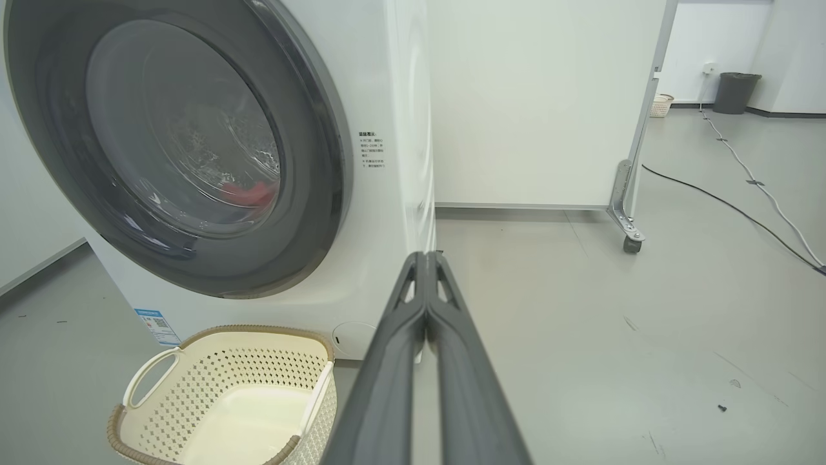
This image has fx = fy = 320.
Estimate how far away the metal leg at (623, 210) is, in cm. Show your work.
Physical size ≈ 24.0 cm
Opposite edges: (617, 171), (631, 253)
Size in pixels = sqrt((631 - 617)^2 + (253 - 171)^2) = 83 px
Distance from the camera = focal length * physical size / size in pixels = 320 * 24.0 / 83 = 92.5 cm
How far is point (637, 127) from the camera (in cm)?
83.0
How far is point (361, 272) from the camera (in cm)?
48.4
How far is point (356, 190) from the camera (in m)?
0.410
